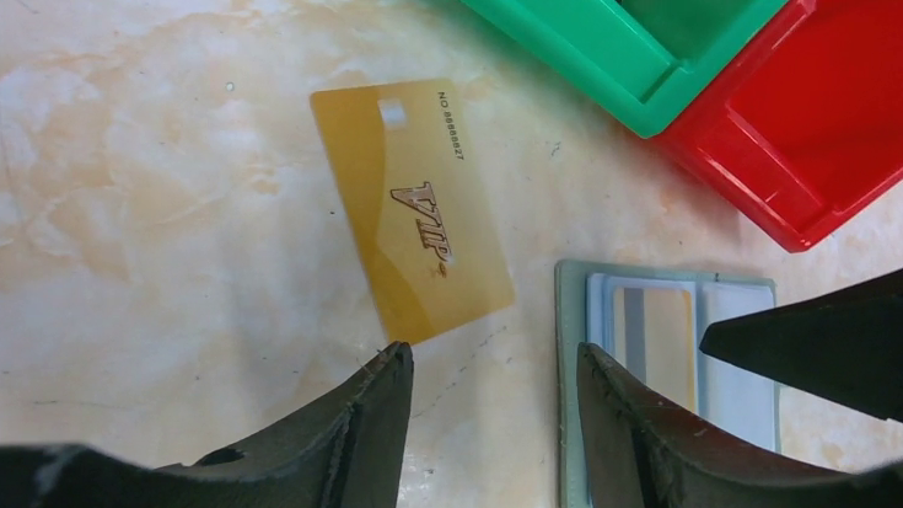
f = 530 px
Physically, the gold card at pixel (x=392, y=128) is about 0.085 m in length.
Of the two, the red bin at pixel (x=797, y=134) and the gold card at pixel (x=392, y=128), the farther is the red bin.
